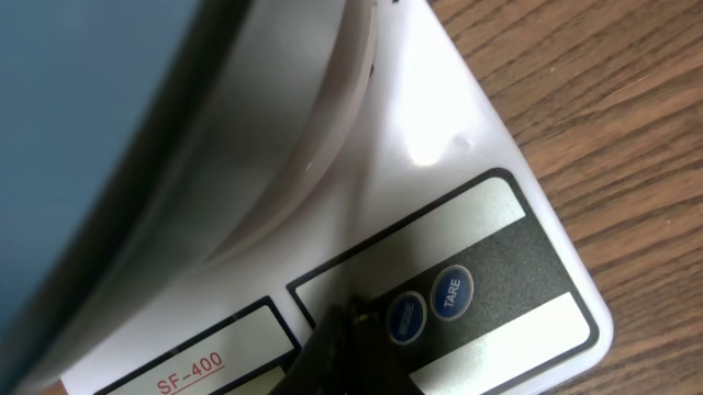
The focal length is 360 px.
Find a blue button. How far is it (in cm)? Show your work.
Position in the image: (453, 289)
Endpoints: (439, 317), (464, 267)
Span in the image = √((464 − 439)² + (317 − 267)²) = 56 px
Real span ≈ 1.5 cm
Distance = focal length × real span / span in the image = 360 × 1.5 / 56 = 9.6 cm
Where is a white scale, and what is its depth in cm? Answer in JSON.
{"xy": [425, 204], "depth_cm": 9.5}
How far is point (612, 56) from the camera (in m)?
0.109
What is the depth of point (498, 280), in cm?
9.5
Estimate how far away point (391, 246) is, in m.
0.097
